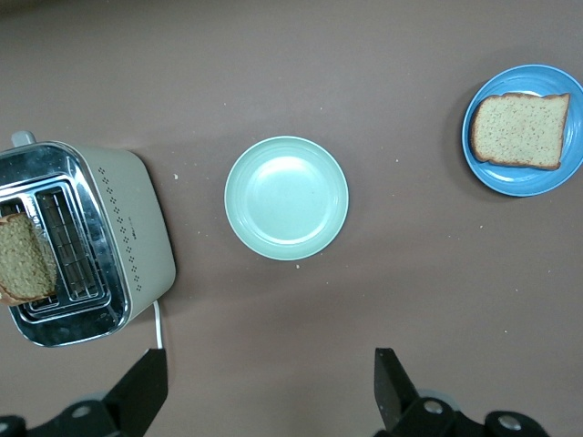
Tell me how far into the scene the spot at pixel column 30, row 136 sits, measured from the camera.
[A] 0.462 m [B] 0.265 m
A
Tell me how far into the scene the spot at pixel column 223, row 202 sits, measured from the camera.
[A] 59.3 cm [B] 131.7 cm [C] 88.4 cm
A
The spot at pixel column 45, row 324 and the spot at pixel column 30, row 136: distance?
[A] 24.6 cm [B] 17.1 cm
A
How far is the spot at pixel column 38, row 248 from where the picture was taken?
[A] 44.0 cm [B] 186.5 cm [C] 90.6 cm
A
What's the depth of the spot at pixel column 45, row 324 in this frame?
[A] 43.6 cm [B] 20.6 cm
A
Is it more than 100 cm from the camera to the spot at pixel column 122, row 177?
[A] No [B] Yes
A
